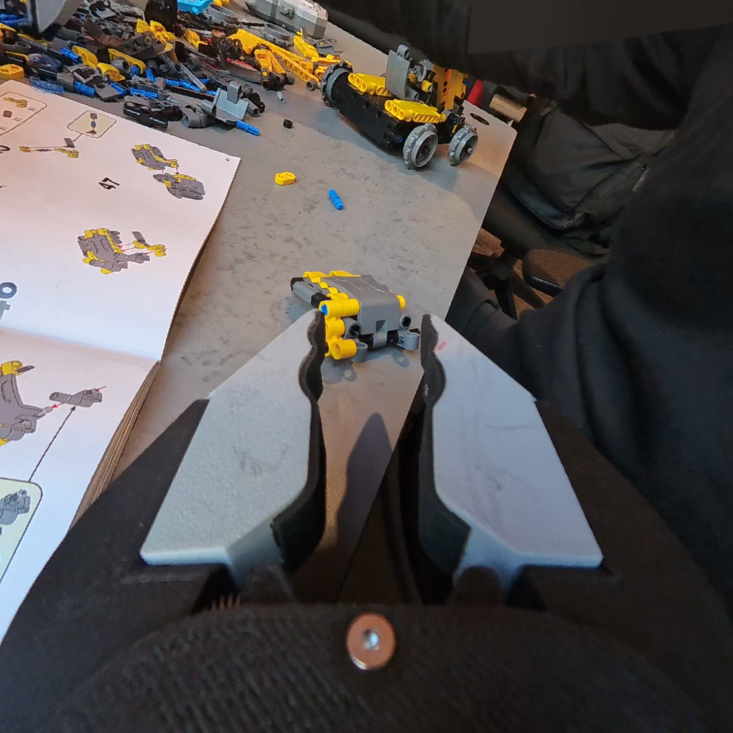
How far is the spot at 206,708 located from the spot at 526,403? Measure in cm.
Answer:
7.7 cm
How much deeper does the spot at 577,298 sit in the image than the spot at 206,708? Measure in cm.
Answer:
20.6 cm
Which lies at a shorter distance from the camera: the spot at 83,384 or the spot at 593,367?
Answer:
the spot at 83,384
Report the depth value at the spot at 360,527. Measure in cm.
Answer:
14.1 cm
